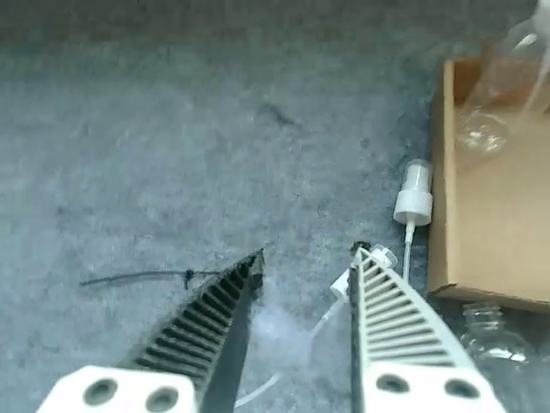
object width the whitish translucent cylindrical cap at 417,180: 16mm
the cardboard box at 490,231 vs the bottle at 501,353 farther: the cardboard box
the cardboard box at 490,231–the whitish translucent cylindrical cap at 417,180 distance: 56mm
